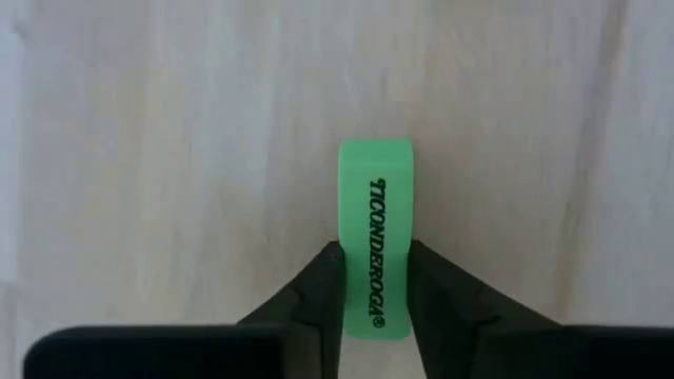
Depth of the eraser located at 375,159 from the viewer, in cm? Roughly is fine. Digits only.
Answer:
9
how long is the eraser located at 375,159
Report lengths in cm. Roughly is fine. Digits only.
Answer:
6
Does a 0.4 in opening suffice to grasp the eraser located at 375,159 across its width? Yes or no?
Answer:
No
